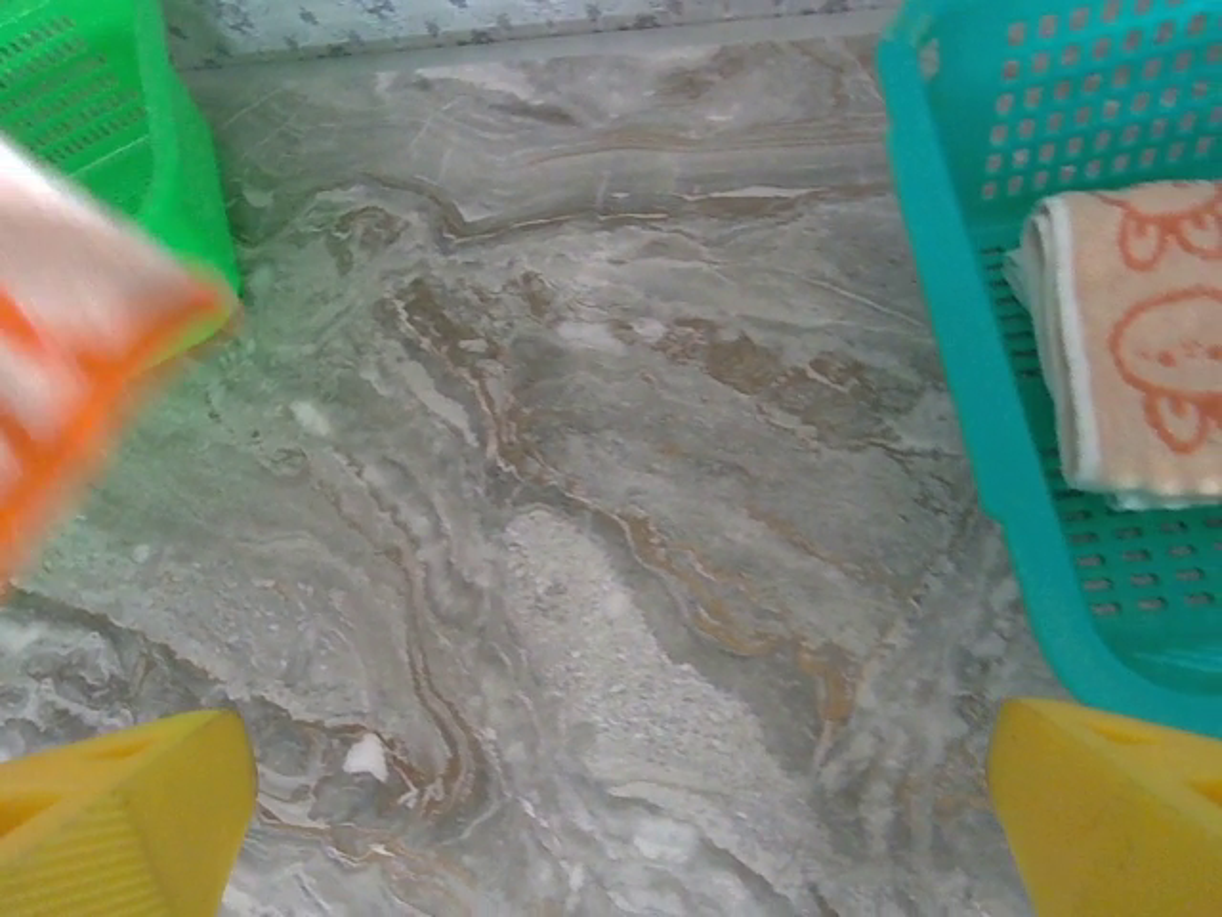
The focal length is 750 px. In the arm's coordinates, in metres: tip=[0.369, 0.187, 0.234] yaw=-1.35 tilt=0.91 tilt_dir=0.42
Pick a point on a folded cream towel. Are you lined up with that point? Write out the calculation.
Folded cream towel: at (1146, 344)
Where the gripper would land if lowered straight down: (764, 787)
Gap right in the picture ~ 0.151 m
Gap up in the picture ~ 0.137 m
Picture right, in the arm's axes = (cos(yaw), sin(yaw)) = (cos(-1.35), sin(-1.35)) = (0.219, -0.976)
Picture up, in the arm's axes = (-sin(yaw), cos(yaw)) = (0.976, 0.219)
Move = gap right * picture right + gap up * picture up = 0.151 * (0.219, -0.976) + 0.137 * (0.976, 0.219) = (0.167, -0.117) m
New position = tip + move = (0.369, 0.187) + (0.167, -0.117) = (0.536, 0.070) m
Length of the move = sqrt(0.167**2 + (-0.117)**2) = 0.204 m
Lined up (within 0.02 m)? 0.204 >= 0.02, so no
